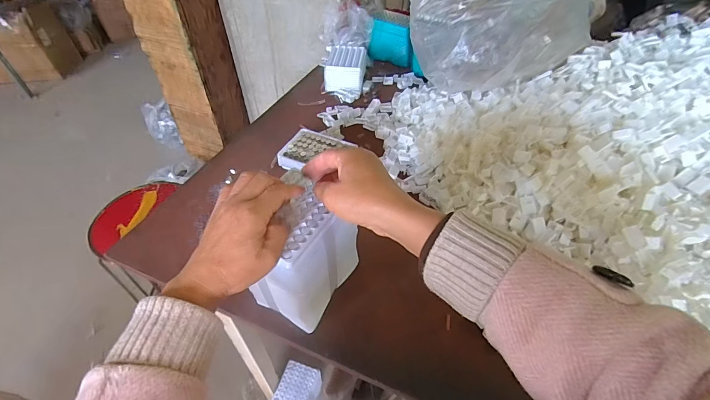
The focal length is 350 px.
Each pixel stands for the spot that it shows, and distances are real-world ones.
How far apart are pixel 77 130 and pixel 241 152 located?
78.83 inches

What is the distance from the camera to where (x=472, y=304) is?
11.16 inches

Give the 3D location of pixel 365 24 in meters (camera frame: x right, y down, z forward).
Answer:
(0.028, -0.476, 0.954)

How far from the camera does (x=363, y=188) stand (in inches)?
12.42

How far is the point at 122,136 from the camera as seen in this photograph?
6.788 feet

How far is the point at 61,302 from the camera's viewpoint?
149.4 cm

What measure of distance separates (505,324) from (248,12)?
1240mm

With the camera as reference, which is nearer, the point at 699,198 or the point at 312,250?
the point at 312,250

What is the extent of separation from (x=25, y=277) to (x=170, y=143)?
80.8cm

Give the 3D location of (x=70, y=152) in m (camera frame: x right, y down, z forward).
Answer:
(-1.591, -0.264, 1.967)

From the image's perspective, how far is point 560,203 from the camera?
1.628 feet

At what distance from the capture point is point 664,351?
0.22 metres

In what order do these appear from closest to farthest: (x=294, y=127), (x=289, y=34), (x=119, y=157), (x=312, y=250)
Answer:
(x=312, y=250) < (x=294, y=127) < (x=289, y=34) < (x=119, y=157)

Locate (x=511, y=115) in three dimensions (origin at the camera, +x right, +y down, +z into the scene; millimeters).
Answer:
(272, -146, 609)

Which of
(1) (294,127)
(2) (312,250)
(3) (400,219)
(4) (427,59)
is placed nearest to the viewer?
(3) (400,219)

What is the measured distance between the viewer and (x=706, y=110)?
0.53 metres

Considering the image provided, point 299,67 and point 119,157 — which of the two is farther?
point 119,157

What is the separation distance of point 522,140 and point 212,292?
0.51 metres

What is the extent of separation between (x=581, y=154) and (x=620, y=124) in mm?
102

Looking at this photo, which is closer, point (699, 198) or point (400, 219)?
point (400, 219)

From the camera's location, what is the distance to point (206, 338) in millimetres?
288

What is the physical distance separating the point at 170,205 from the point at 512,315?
57.0 cm

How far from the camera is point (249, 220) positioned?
1.050ft
